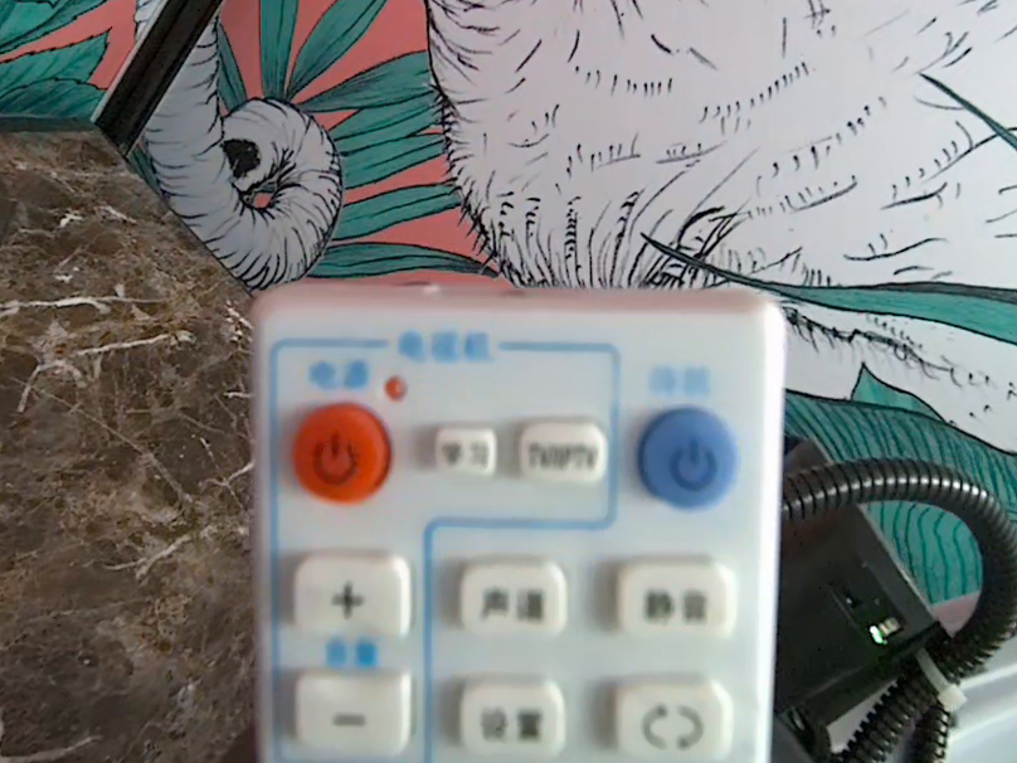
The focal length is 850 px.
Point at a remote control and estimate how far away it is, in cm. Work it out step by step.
Position in the image: (519, 457)
Edges: (258, 673), (770, 673)
Apparent span = 770 - 258 = 512 px
Actual span ≈ 4.7 cm
Distance from the camera = focal length × actual span / apparent span = 850 × 4.7 / 512 = 7.8 cm
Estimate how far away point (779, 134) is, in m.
0.670
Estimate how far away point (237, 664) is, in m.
0.482
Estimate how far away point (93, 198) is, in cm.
69.6
